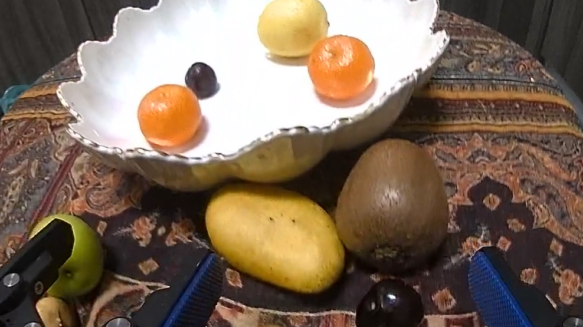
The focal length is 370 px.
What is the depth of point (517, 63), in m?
0.32
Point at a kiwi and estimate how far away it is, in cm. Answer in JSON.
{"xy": [392, 204], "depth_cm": 14.8}
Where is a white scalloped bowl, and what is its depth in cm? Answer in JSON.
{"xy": [116, 41], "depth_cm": 26.7}
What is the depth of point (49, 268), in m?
0.10
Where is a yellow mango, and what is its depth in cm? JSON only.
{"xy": [275, 238], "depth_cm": 15.8}
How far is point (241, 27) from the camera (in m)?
0.34
